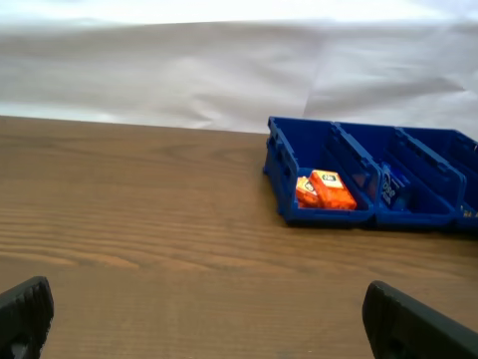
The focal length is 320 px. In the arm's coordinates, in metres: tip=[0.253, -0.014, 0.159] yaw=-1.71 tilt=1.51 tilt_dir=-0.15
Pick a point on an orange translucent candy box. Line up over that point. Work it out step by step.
Orange translucent candy box: at (335, 197)
Where the gripper would land: below the image
Error right in the image ≈ 0.152 m
Error up in the image ≈ 0.261 m
Image right, in the arm's axes = (cos(yaw), sin(yaw)) = (cos(-1.71), sin(-1.71)) = (-0.139, -0.990)
Image up, in the arm's axes = (-sin(yaw), cos(yaw)) = (0.990, -0.139)
Move = error right * image right + error up * image up = 0.152 * (-0.139, -0.990) + 0.261 * (0.990, -0.139) = (0.237, -0.187) m
Target = tip + move = (0.253, -0.014) + (0.237, -0.187) = (0.490, -0.201) m
Distance to move = sqrt(0.237^2 + (-0.187)^2) = 0.302 m
Lined up already (within 0.02 m)? 0.302 >= 0.02, so no
